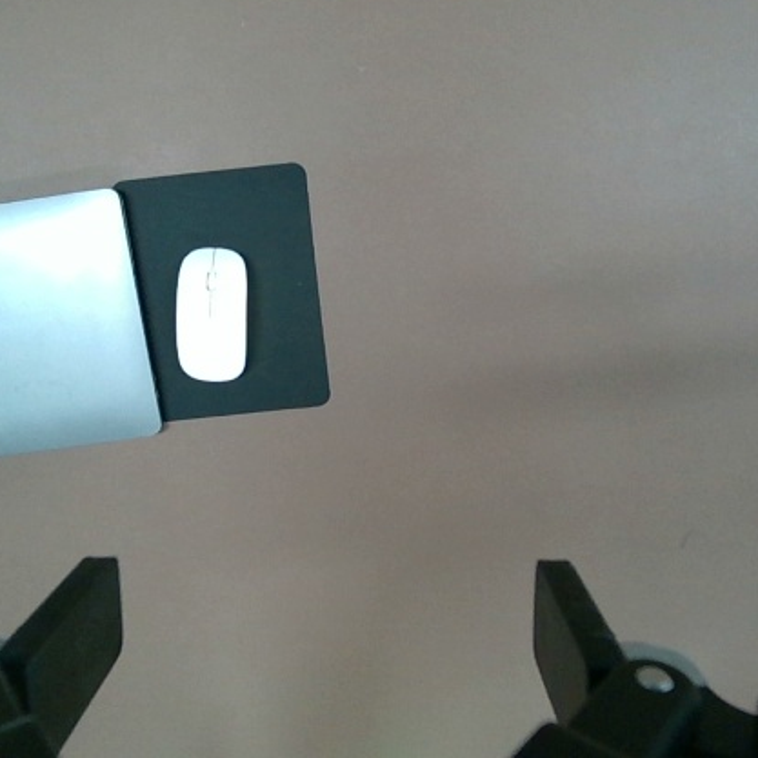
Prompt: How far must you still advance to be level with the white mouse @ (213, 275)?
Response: Close to 422 mm.

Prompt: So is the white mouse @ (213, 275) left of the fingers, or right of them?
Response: Going by the photo, left.

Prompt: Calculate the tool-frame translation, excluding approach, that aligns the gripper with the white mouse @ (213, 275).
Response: The gripper should go 120 mm left and 70 mm up.

